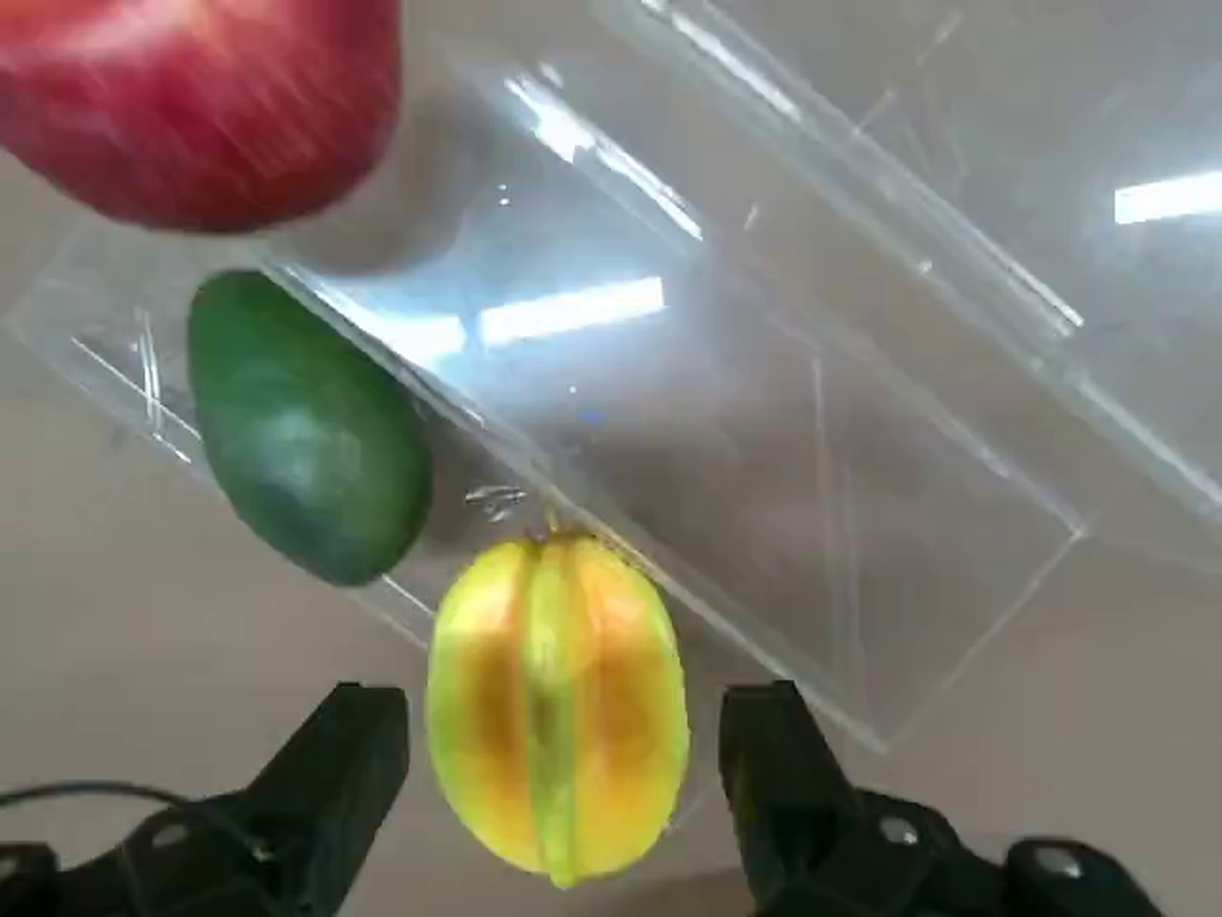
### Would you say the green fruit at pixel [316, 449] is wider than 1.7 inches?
yes

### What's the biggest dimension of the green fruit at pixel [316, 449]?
~3.1 inches

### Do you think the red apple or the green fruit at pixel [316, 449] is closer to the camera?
the red apple

